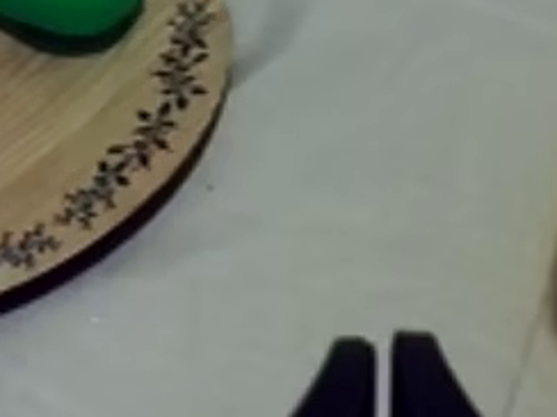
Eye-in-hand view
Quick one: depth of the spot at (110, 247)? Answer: ~33 cm
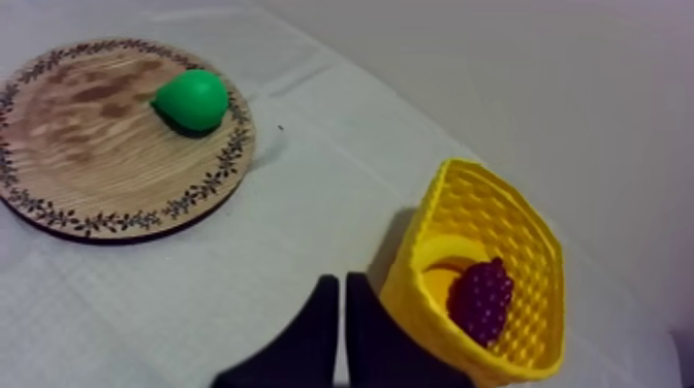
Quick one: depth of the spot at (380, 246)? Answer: ~42 cm
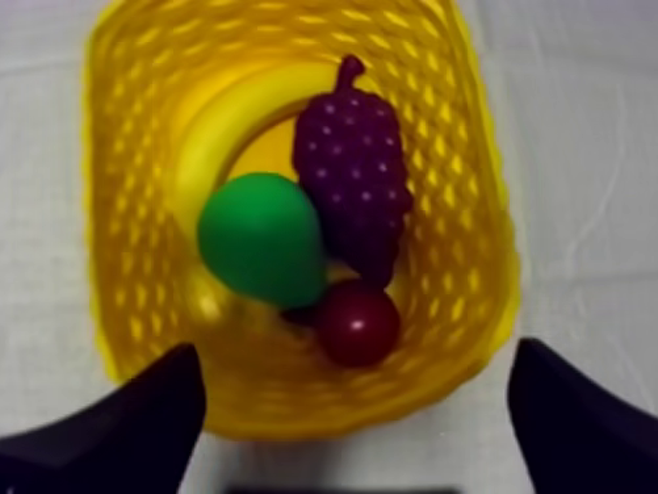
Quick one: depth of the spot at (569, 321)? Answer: ~31 cm
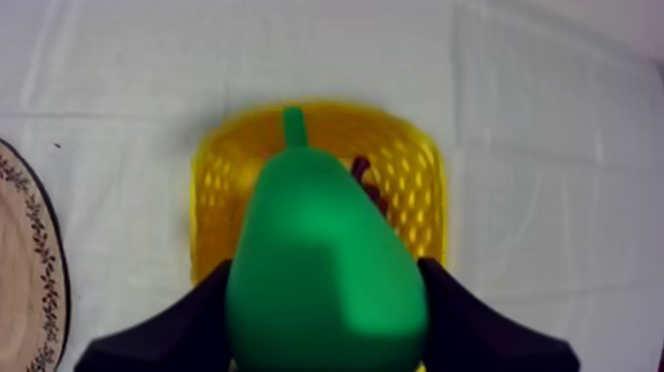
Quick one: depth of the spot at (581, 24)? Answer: ~42 cm
